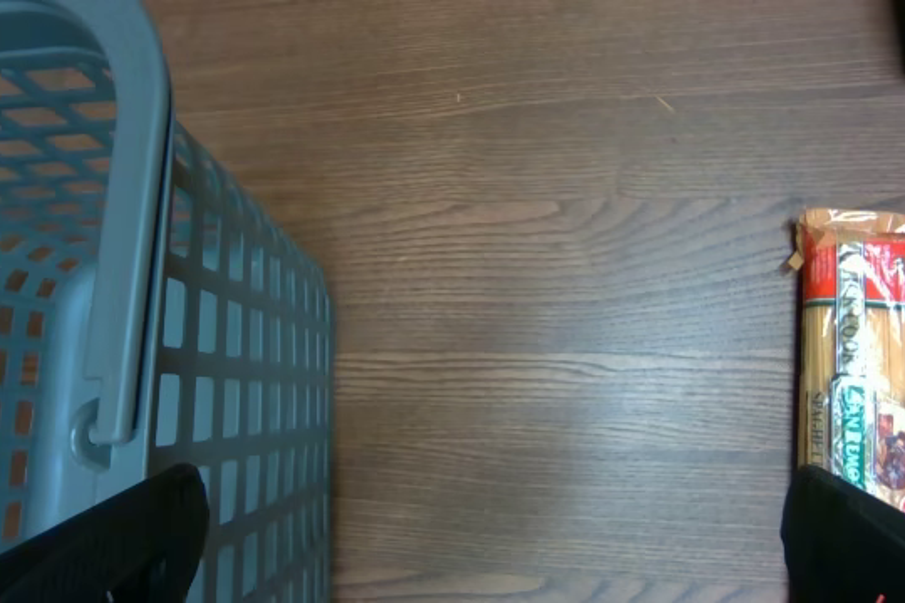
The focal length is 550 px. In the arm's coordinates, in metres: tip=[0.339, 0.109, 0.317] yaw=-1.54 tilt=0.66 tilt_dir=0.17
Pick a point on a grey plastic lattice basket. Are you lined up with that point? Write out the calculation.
Grey plastic lattice basket: at (139, 312)
Where the gripper would land if it went straight down: (530, 434)
Offset right in the image ~ -0.107 m
Offset up in the image ~ 0.042 m
Image right, in the arm's axes = (cos(yaw), sin(yaw)) = (cos(-1.54), sin(-1.54)) = (0.031, -1.000)
Image up, in the arm's axes = (-sin(yaw), cos(yaw)) = (1.000, 0.031)
Move = offset right * image right + offset up * image up = -0.107 * (0.031, -1.000) + 0.042 * (1.000, 0.031) = (0.039, 0.108) m
Goal = tip + move = (0.339, 0.109) + (0.039, 0.108) = (0.378, 0.217) m
Length of the move = sqrt(0.039**2 + 0.108**2) = 0.115 m
Lined up (within 0.02 m)? 0.115 >= 0.02, so no
